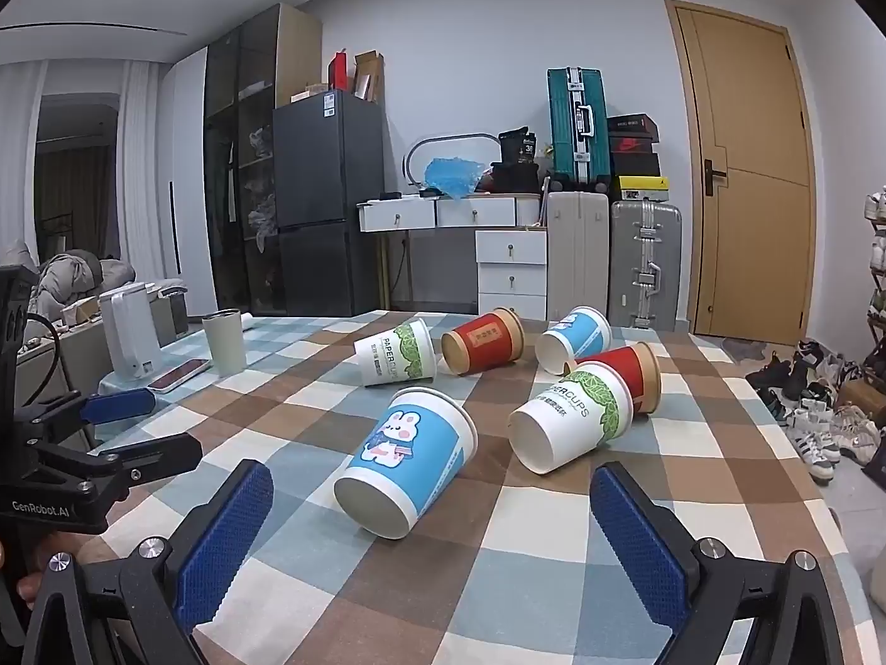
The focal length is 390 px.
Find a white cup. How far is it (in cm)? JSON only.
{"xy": [401, 354], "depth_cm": 43.0}
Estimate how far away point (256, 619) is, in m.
0.161
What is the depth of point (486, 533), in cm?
22.8
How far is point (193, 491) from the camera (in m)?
0.264
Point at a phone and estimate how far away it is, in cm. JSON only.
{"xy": [170, 380], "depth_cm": 72.1}
